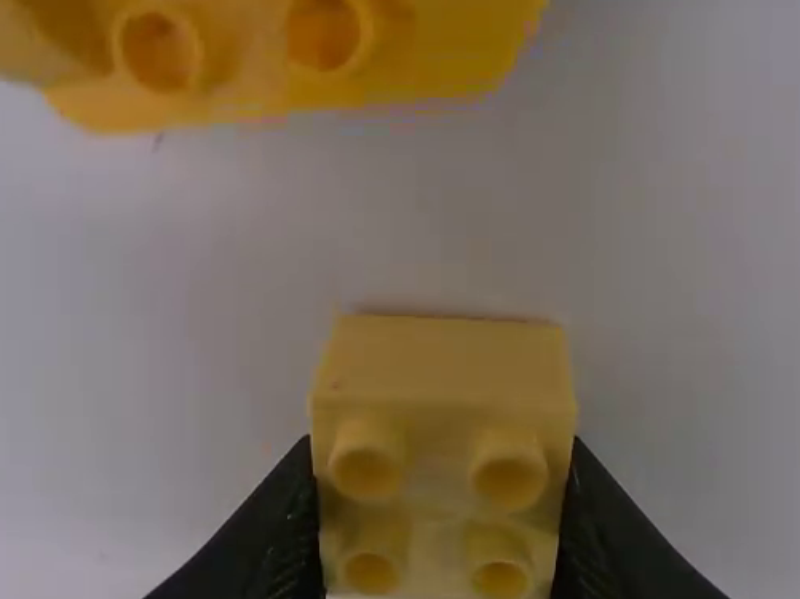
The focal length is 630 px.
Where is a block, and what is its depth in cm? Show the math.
Position in the image: (444, 417)
Edge pixels: (314, 455), (567, 466)
Apparent size = √((567 - 314)² + (466 - 455)²) = 253 px
Physical size ≈ 3.2 cm
Distance from the camera = focal length × physical size / apparent size = 630 × 3.2 / 253 = 8.0 cm
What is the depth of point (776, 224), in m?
0.08
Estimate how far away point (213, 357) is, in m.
0.10
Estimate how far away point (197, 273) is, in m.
0.09
